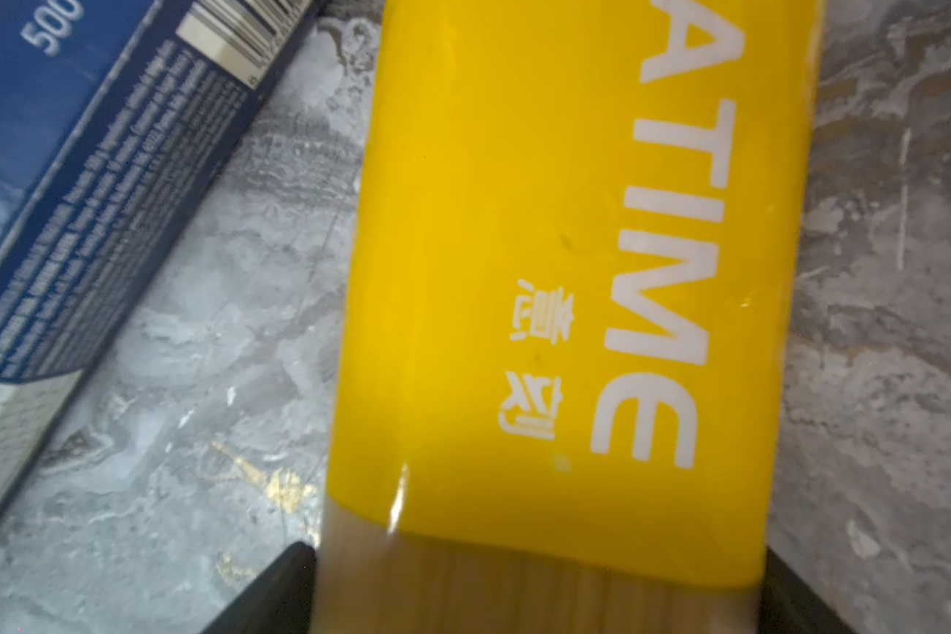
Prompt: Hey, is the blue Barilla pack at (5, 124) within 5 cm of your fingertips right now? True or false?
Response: false

